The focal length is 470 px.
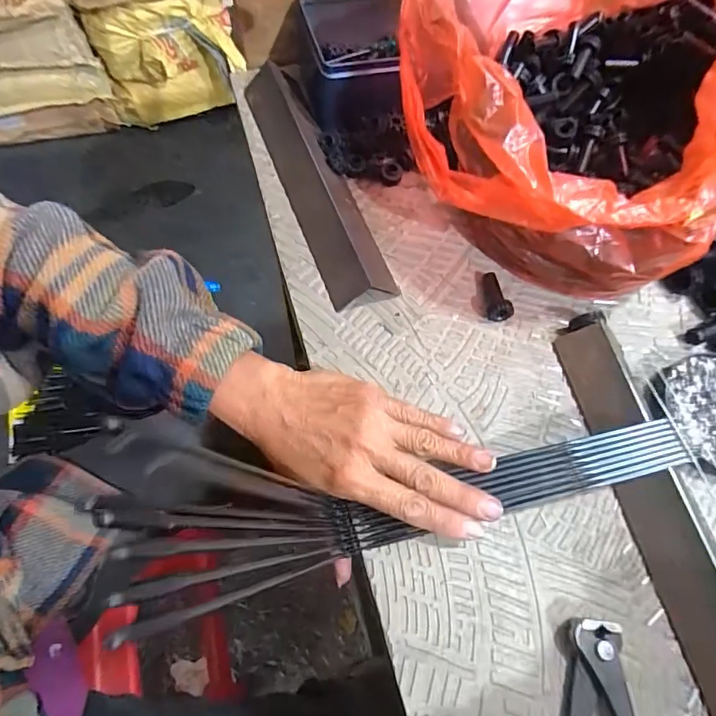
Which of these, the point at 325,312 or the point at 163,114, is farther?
the point at 163,114

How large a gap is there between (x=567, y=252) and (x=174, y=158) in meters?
1.508

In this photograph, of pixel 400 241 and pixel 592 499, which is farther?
pixel 400 241

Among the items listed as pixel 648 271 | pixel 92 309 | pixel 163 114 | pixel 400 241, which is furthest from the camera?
pixel 163 114

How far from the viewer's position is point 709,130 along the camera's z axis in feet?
0.968

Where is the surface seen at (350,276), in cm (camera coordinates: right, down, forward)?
(-0.6, -5.9, 34.1)

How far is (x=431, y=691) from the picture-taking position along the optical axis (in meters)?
0.256

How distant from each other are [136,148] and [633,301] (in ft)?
5.270

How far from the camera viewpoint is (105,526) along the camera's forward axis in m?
0.430

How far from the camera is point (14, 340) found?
30.3cm

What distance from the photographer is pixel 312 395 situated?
296 millimetres

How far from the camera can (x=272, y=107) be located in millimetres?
406

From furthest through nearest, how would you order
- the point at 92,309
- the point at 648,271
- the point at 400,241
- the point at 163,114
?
1. the point at 163,114
2. the point at 400,241
3. the point at 648,271
4. the point at 92,309

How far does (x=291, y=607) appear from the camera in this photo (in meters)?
0.975

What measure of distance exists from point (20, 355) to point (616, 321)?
1.459ft

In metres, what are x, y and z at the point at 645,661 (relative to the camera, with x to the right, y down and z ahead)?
(0.165, 0.174, 0.270)

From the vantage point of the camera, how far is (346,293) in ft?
1.118

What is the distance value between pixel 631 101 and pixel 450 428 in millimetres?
331

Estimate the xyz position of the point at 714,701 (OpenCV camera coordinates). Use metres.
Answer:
(0.194, 0.187, 0.256)

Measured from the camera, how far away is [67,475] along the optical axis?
0.471m

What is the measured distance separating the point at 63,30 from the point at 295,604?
1547mm

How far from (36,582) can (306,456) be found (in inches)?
11.39

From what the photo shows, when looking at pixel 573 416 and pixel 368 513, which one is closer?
pixel 368 513
